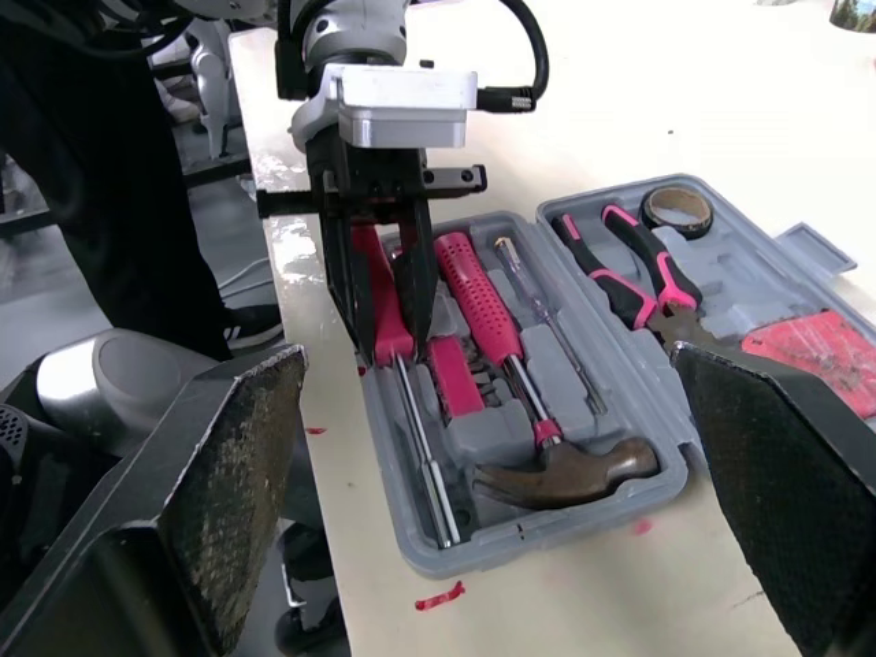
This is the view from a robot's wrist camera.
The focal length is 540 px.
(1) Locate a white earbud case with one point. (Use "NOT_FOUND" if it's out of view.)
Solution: NOT_FOUND
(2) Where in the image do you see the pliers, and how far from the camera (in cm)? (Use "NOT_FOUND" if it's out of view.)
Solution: (665, 278), 28.6 cm
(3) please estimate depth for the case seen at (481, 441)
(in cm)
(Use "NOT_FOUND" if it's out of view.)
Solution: 23.1
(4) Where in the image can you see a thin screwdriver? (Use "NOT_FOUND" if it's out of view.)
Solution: (548, 322)
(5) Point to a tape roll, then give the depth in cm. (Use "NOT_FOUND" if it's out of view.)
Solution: (675, 207), 33.9 cm
